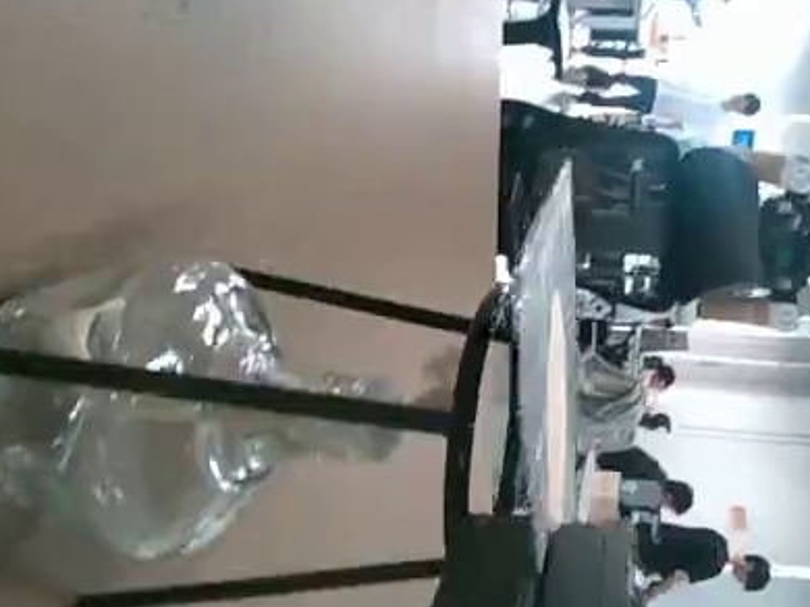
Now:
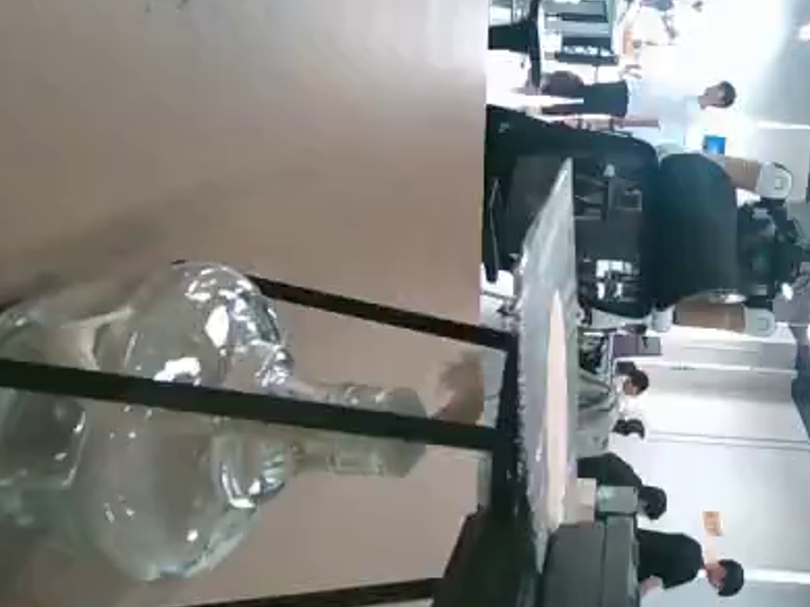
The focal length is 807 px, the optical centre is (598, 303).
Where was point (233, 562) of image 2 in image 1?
[238, 546]
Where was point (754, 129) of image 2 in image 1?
[784, 123]
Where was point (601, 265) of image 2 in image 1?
[628, 259]
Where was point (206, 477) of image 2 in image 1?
[192, 461]
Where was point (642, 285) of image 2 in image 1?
[663, 280]
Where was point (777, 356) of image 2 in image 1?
[806, 351]
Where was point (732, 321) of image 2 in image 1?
[756, 315]
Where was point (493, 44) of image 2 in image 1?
[509, 40]
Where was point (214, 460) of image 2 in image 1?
[200, 445]
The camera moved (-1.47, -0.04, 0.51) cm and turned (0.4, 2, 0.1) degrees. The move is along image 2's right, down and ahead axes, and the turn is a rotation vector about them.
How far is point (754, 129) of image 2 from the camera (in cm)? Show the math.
Match in image 1: (784, 123)
Lens distortion: small
Corrected for the turn = (784, 123) rotated by (-0.4, -2, -0.1) degrees = (754, 130)
Shift in y = 130 - 129 = 1 px, too small to triangulate
Estimated depth: about 592.6 cm
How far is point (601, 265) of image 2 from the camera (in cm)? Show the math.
Match in image 1: (628, 259)
Lens distortion: small
Corrected for the turn = (628, 259) rotated by (-0.4, -2, -0.1) degrees = (600, 265)
Shift in x = 600 - 601 = -1 px, too small to triangulate
Estimated depth: about 188.0 cm
